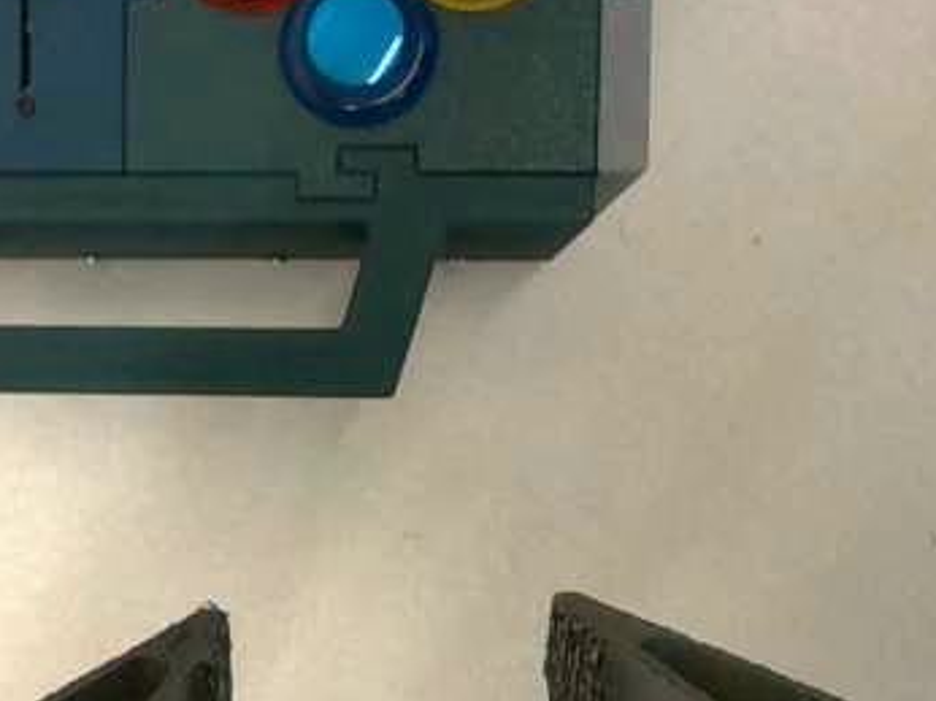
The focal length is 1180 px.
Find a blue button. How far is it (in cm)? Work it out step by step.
Pixel: (358, 41)
Edge pixels: (282, 47), (436, 47)
Span in the image = 436 - 282 = 154 px
True span ≈ 3.1 cm
Distance = focal length · true span / span in the image = 1180 · 3.1 / 154 = 23.8 cm
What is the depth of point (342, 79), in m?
0.235
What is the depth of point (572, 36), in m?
0.238
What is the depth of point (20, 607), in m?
0.343
